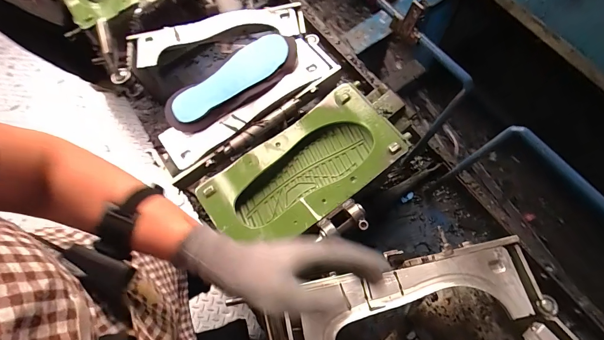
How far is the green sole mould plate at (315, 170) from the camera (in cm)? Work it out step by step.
Endpoints: (222, 232), (384, 117)
Real span ≈ 34.2 cm
Span in pixels = √((384 - 222)² + (232 - 117)²) = 199 px
Focal length ≈ 320 px
Depth = focal length × real span / span in pixels = 320 × 34.2 / 199 = 55.0 cm
